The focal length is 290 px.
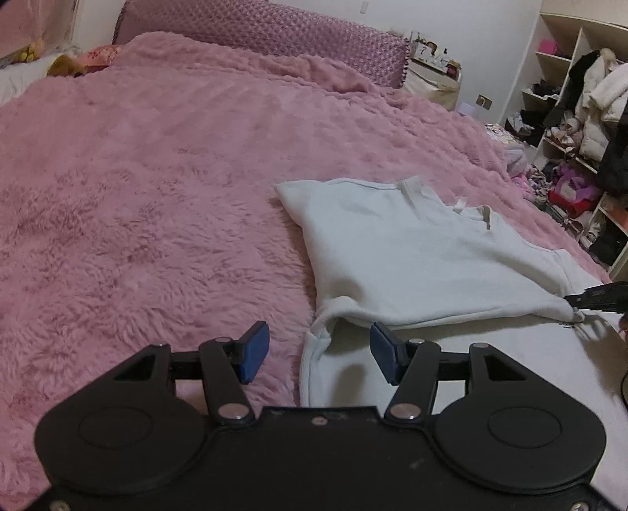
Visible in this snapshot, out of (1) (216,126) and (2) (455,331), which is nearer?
(2) (455,331)

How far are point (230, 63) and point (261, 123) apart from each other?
984mm

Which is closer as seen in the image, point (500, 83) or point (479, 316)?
point (479, 316)

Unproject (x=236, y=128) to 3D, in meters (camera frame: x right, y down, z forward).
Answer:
(-0.156, -0.237, 0.491)

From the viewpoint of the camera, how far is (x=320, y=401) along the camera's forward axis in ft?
0.522

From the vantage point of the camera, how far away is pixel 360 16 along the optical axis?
1596mm

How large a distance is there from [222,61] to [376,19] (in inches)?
50.22

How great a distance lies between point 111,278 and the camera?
0.177 m

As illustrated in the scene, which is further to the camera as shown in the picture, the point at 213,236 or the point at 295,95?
the point at 295,95

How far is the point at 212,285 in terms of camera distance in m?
0.208

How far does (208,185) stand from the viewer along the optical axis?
0.318 meters

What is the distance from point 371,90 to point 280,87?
60.9 cm

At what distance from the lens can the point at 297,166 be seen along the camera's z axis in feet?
1.380

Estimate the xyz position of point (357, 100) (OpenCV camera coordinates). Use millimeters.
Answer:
(163, -711, 1195)

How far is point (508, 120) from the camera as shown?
226.8cm

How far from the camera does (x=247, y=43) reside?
4.727 ft

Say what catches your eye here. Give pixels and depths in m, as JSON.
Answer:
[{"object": "small cotton shirt", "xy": [412, 256], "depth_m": 0.283}, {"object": "fluffy pink blanket", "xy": [137, 197], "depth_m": 0.260}]

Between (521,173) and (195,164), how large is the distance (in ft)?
4.576
